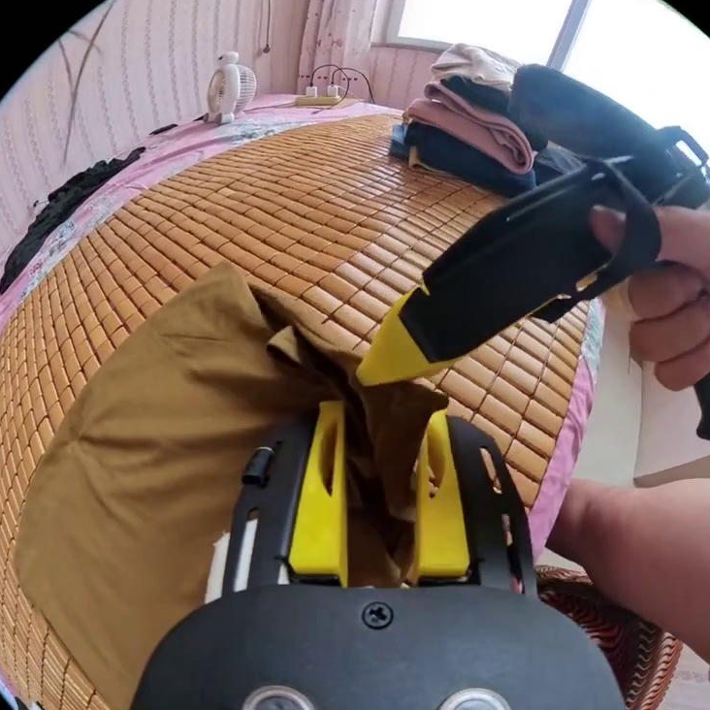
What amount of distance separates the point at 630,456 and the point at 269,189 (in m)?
1.731

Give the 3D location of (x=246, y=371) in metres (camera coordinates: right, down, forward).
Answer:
(-0.100, 0.012, 0.243)

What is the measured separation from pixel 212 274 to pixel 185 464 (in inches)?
8.67

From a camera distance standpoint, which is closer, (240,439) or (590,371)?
(240,439)

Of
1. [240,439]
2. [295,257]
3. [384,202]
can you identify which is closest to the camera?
[240,439]

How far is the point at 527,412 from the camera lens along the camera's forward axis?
0.242 m

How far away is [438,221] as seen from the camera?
1.376ft

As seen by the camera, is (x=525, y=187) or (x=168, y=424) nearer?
(x=168, y=424)

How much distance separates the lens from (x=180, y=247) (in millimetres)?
373

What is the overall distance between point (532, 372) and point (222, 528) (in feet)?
1.130

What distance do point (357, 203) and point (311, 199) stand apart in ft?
0.260

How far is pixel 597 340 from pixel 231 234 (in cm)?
60.4

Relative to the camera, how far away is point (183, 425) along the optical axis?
0.221 m

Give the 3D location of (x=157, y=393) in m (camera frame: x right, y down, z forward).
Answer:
(-0.202, 0.030, 0.238)

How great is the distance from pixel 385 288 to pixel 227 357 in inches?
7.56

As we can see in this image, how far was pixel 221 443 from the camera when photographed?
213mm

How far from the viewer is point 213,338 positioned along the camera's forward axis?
0.887ft

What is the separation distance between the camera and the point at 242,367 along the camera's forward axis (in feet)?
0.810

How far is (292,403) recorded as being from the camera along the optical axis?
0.231 meters

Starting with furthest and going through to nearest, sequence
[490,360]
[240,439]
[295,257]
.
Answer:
1. [295,257]
2. [490,360]
3. [240,439]

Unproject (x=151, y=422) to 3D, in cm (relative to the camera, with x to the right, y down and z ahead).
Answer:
(-19.9, 5.5, 22.1)

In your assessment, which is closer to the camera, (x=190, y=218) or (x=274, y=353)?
(x=274, y=353)

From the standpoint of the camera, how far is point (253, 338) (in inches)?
10.46
